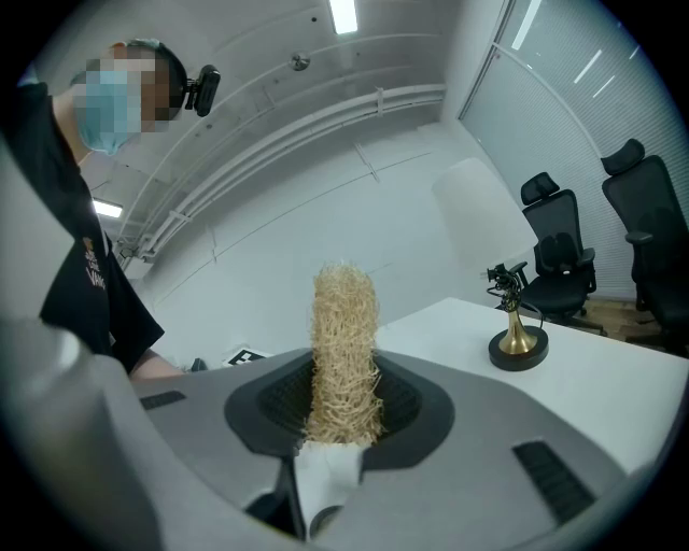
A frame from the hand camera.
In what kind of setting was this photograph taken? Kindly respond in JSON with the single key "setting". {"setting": "indoor office-like room"}
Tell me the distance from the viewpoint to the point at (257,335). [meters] Somewhere near 1.91 m.
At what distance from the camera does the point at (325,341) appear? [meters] Its depth is about 0.10 m.
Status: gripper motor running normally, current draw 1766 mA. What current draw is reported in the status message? 1766 mA
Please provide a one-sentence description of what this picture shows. A wide-angle view from a gripper shows a beige, fibrous cylindrical object in front of it, with a white table holding a lamp, two black office chairs, and a person wearing a face mask in a white room.
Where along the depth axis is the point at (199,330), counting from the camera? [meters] Estimated at 2.05 m.
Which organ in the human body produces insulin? The pancreas
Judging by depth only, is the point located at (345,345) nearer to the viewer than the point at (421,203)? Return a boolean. True
